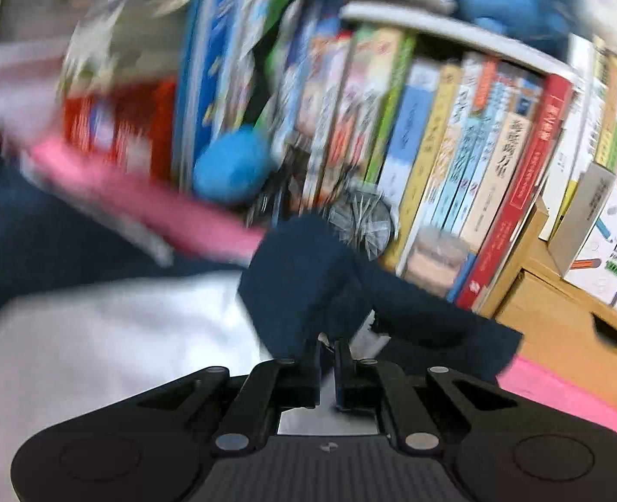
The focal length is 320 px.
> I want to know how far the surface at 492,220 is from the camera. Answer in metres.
0.221 metres
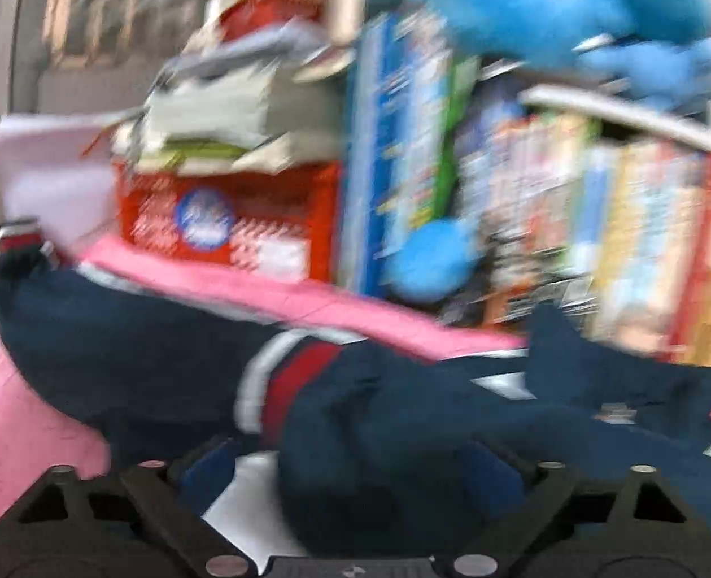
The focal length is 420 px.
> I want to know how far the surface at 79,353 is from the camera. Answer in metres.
0.286 metres
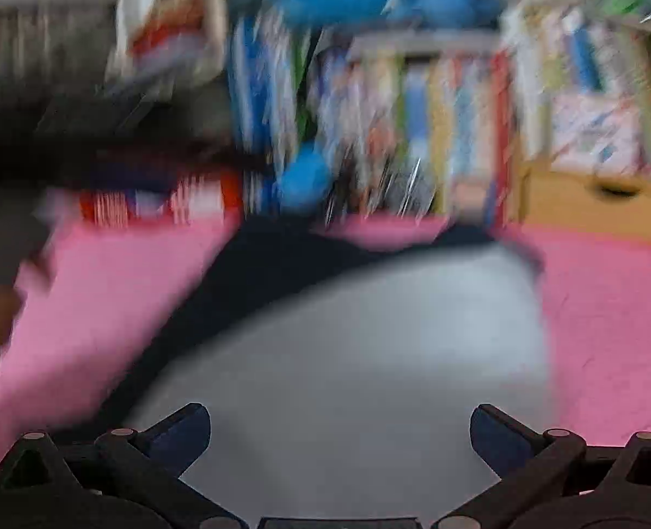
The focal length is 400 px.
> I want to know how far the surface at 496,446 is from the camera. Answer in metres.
0.103 metres
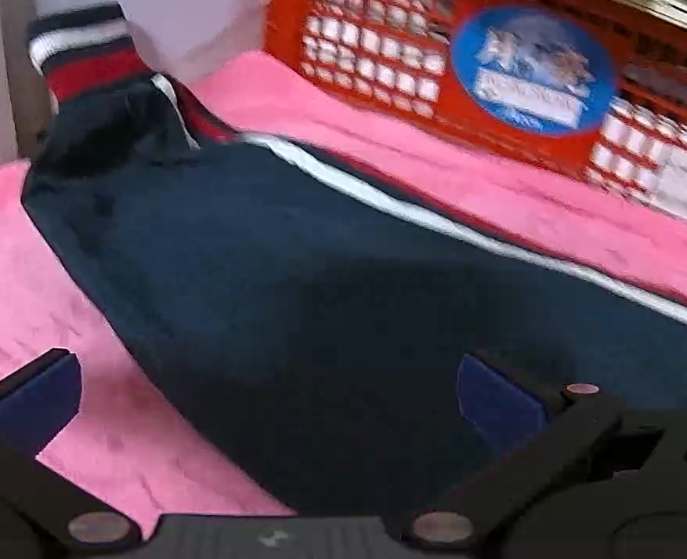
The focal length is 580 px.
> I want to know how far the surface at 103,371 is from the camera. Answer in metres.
0.188 metres
